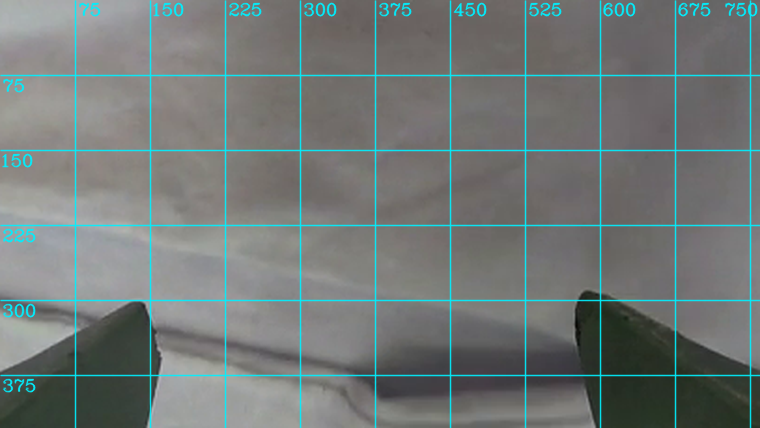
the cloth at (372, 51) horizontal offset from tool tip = 1 millimeter to the right.
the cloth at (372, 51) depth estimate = 170 millimeters.
